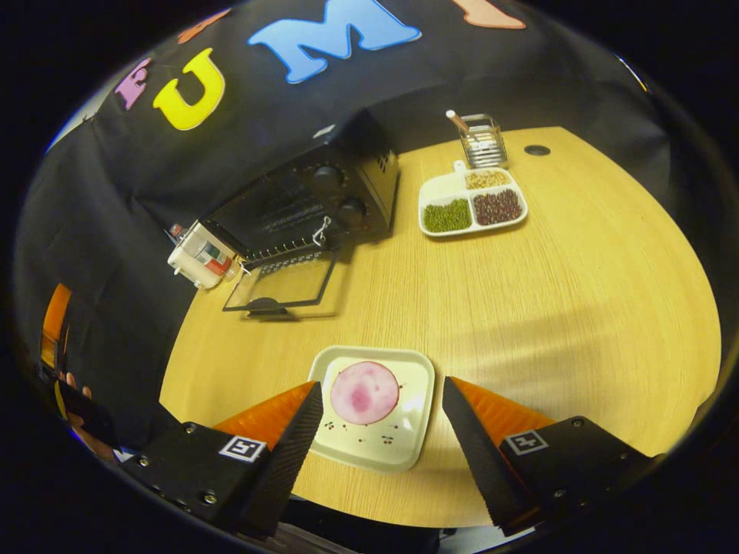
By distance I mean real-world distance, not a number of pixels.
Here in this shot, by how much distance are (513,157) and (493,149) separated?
0.079 meters

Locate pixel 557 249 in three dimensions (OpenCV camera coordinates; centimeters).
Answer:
(21.1, -3.6, 21.7)

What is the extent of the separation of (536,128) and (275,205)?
0.645 meters

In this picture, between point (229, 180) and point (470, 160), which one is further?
point (229, 180)

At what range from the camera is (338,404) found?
23.0cm

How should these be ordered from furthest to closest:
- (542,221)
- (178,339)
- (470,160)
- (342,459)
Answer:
(178,339)
(470,160)
(542,221)
(342,459)

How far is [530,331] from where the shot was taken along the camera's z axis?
188 millimetres

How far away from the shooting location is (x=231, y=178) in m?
0.656

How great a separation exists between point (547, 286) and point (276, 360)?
0.362 m

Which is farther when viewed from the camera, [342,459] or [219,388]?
[219,388]

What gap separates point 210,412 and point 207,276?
401 mm

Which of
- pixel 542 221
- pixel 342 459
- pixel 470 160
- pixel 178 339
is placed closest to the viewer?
pixel 342 459

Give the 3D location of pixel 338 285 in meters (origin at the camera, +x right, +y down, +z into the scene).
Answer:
(-0.046, 0.013, 0.358)

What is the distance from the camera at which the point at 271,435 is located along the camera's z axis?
0.256 ft

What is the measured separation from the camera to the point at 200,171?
61.1 centimetres

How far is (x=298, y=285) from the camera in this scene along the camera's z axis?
1.111ft

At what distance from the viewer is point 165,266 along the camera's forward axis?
65.6cm

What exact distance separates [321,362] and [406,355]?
103 millimetres

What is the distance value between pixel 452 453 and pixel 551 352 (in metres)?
0.133

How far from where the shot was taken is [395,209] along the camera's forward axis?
40.8cm

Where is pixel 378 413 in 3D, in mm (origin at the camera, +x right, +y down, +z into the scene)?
(8, 150, 206)

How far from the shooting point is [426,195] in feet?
1.200

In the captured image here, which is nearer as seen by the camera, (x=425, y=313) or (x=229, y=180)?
(x=425, y=313)
